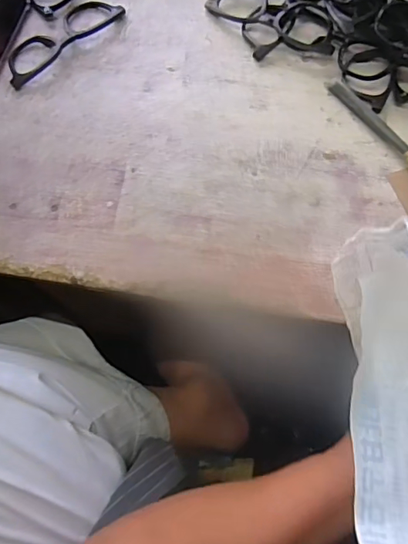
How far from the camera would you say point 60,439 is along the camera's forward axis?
0.429m

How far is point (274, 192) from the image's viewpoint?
44.0 cm

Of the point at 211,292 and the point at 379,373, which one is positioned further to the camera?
the point at 211,292

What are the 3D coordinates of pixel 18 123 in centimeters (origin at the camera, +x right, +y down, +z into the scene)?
(-18.0, -14.3, 45.2)

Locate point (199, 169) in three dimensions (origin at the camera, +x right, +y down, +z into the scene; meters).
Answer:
(-0.004, -0.094, 0.443)

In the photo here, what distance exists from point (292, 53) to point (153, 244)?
24.6cm

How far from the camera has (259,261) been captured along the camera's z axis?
420 millimetres

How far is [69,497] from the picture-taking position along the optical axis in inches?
16.46

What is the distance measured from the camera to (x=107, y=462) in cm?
45.6

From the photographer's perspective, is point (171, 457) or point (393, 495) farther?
point (171, 457)

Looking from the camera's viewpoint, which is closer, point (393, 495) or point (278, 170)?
point (393, 495)

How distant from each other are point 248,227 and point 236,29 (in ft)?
0.720

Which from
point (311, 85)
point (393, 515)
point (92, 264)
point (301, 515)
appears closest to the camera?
point (393, 515)

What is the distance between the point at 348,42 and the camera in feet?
1.535

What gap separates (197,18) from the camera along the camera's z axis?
0.492 m

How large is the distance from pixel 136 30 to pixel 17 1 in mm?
130

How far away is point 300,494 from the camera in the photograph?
386mm

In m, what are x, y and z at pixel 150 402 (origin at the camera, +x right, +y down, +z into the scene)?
(-0.058, 0.135, 0.551)

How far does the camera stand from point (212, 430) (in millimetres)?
639

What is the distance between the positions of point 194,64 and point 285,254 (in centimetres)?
21.4

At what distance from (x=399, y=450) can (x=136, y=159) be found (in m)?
0.301

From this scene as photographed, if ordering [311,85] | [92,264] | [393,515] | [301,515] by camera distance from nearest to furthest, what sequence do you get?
[393,515] → [301,515] → [92,264] → [311,85]

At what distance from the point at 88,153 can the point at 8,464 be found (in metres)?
0.263
